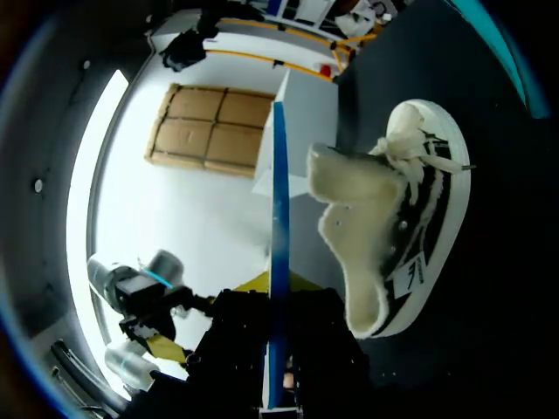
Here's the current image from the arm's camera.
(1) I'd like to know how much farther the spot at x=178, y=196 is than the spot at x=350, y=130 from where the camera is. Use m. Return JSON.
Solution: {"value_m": 1.11}
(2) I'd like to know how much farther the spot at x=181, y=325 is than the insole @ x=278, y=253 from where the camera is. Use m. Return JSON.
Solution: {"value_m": 1.25}
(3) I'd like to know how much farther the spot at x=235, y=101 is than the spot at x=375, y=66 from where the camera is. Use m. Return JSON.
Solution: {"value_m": 1.18}
